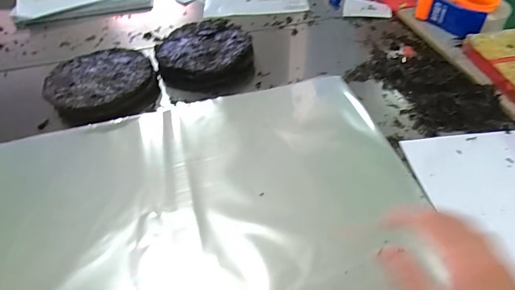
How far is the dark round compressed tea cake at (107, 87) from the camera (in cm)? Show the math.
Edges: (44, 99), (156, 71)
Physical size: about 23.1 cm
Size in pixels = sqrt((156 - 44)^2 + (99 - 71)^2) = 115 px
Focal length: about 360 px
Distance = focal length * physical size / size in pixels = 360 * 23.1 / 115 = 72.3 cm
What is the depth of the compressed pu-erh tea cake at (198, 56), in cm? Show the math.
Edges: (155, 56), (254, 56)
Physical size: about 21.2 cm
Size in pixels = 254 - 155 = 99 px
Distance = focal length * physical size / size in pixels = 360 * 21.2 / 99 = 77.1 cm
